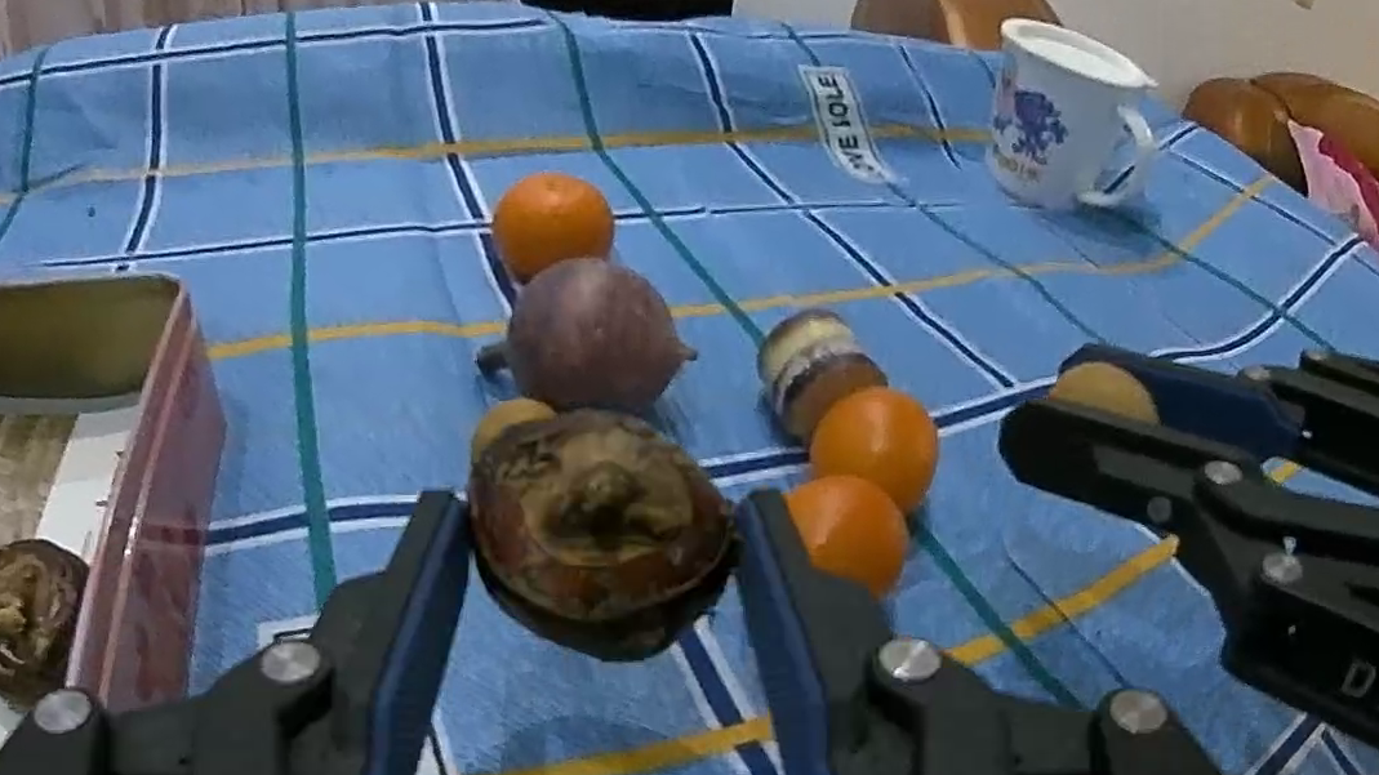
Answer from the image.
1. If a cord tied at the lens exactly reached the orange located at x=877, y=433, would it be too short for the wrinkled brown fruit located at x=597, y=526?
no
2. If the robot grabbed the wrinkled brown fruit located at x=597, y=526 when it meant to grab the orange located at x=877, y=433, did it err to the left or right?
left
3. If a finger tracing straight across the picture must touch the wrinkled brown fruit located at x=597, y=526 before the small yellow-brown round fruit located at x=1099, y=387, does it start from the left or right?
left
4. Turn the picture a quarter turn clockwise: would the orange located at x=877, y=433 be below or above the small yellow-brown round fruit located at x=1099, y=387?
above
